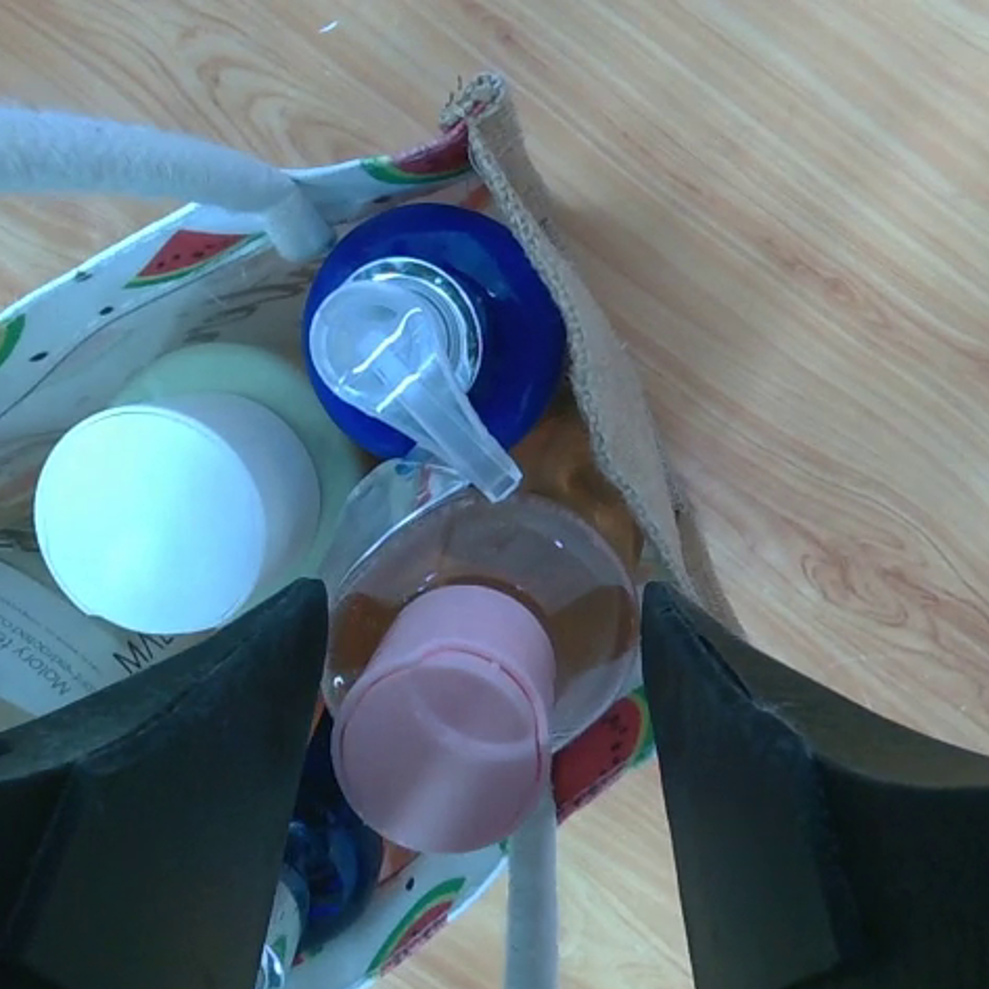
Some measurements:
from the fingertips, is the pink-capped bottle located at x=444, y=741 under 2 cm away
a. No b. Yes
a
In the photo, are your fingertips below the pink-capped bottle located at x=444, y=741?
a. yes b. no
b
